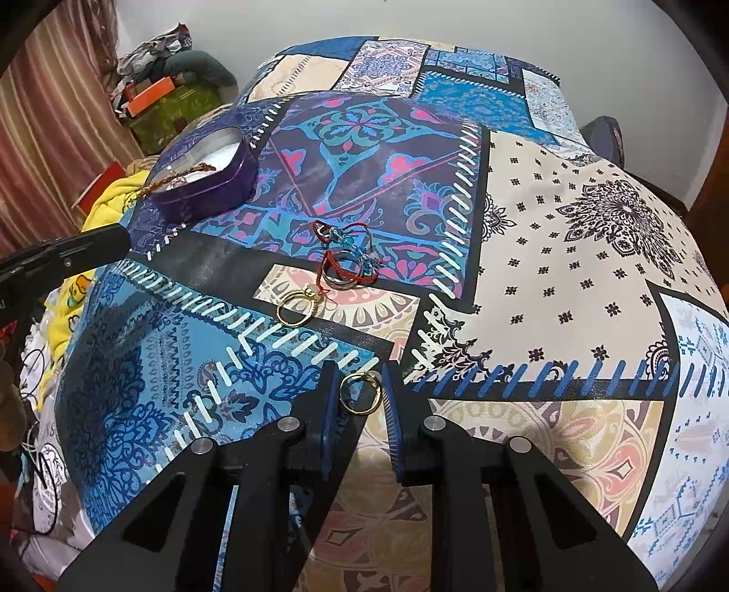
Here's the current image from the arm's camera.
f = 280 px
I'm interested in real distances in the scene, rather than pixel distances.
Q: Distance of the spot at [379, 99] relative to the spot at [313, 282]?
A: 215 mm.
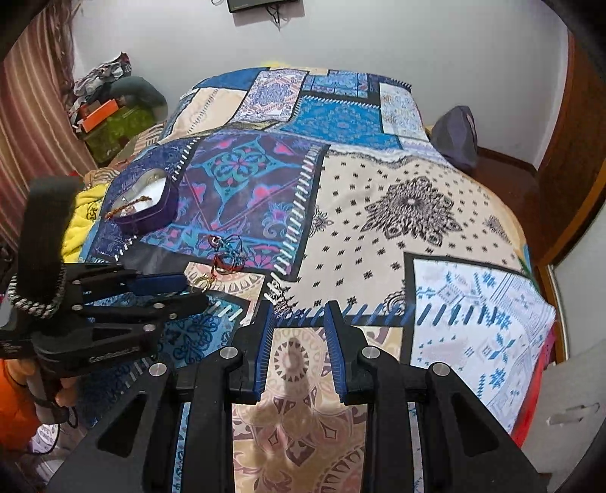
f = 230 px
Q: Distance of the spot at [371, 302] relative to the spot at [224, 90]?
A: 749 mm.
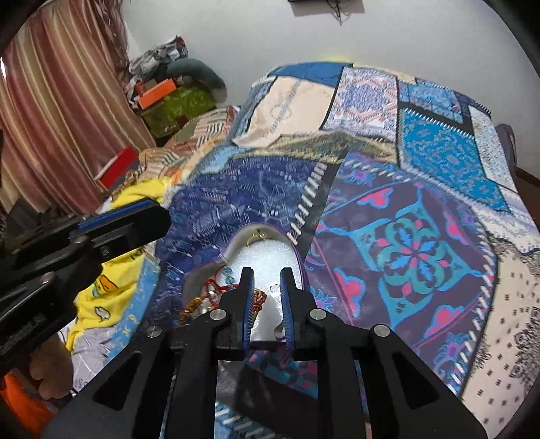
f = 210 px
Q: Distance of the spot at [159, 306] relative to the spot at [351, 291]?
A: 186 mm.
